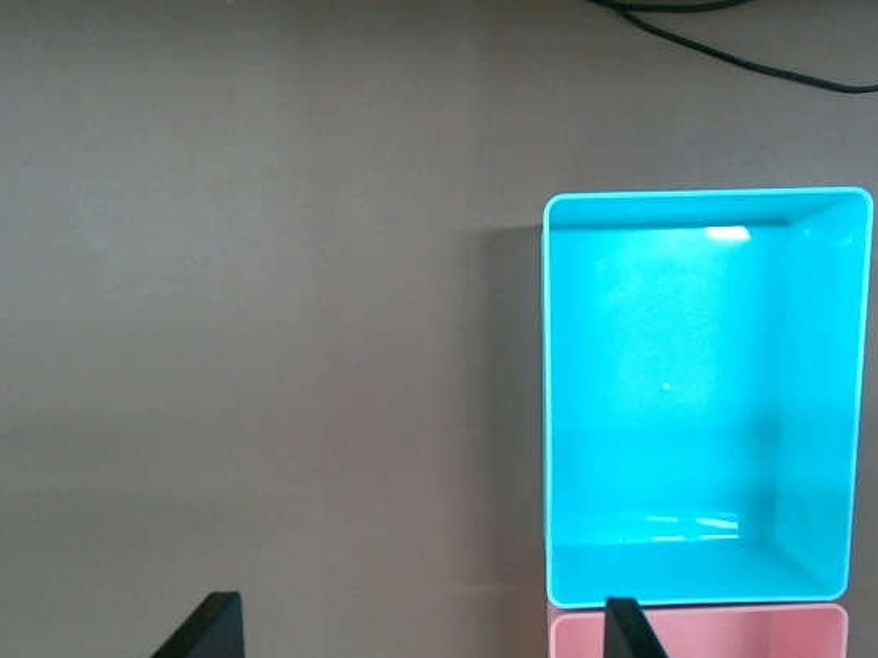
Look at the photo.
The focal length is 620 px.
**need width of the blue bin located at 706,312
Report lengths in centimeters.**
25

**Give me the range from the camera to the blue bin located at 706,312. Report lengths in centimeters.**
55

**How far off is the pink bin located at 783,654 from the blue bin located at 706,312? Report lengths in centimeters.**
33

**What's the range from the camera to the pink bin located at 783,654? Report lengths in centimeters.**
57

